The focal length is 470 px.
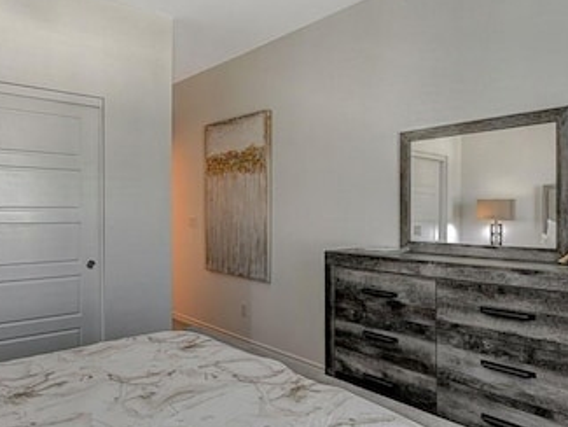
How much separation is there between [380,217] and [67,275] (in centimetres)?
214

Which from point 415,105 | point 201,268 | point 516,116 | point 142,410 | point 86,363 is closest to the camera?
point 142,410

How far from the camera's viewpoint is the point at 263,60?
4.10 m

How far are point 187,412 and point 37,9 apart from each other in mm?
2794

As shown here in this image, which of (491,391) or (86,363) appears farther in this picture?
(491,391)

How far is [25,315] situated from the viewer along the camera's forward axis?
2.91 m

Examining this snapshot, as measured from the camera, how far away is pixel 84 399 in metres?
1.45

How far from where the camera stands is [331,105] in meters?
3.55

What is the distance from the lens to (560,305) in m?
1.98

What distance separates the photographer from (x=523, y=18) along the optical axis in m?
2.55

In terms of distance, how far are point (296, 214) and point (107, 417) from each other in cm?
261

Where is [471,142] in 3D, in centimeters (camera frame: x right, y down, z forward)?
(105, -40, 278)

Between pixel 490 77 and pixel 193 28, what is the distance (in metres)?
2.30

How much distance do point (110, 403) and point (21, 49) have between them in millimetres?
2449

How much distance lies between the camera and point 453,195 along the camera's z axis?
2.84 metres

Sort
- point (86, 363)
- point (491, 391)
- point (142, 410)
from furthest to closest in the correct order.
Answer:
1. point (491, 391)
2. point (86, 363)
3. point (142, 410)

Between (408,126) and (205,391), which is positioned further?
(408,126)

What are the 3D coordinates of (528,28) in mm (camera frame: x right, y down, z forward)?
(1239, -939, 2533)

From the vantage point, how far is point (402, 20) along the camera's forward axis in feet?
10.2

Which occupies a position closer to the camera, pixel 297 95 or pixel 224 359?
pixel 224 359

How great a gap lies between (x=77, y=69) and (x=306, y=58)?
169 cm

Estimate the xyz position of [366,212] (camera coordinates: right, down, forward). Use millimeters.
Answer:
(551, -2, 3300)

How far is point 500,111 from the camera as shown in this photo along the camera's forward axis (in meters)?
2.64
